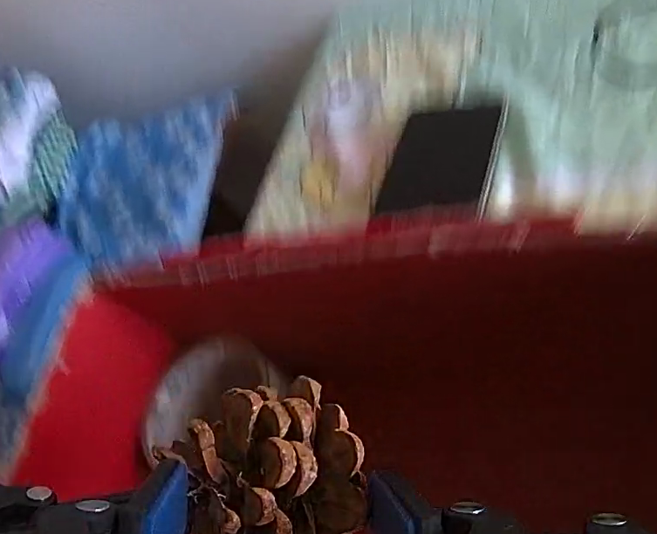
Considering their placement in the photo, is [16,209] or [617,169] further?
[16,209]

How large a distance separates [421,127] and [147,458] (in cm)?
23.3

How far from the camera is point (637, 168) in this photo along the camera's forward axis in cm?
28.9

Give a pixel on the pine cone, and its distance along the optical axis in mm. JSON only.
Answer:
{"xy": [277, 478], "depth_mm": 122}

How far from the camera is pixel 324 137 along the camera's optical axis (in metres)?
0.413

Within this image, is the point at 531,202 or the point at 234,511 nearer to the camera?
the point at 234,511

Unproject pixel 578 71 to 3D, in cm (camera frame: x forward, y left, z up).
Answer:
(34.4, -14.4, 11.4)

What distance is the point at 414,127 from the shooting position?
14.59 inches

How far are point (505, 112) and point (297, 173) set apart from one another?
134 millimetres

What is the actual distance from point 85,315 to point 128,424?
0.050m

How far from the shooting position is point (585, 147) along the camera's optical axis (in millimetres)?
312

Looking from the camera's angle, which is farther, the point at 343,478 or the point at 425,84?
the point at 425,84

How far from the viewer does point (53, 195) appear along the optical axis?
580mm

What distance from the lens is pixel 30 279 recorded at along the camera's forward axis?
47.5 centimetres

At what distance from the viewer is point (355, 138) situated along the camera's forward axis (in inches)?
15.63

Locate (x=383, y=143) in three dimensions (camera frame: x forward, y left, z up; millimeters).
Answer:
(382, -33, 74)

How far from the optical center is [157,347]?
0.288 meters

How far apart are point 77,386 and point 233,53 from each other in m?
0.431
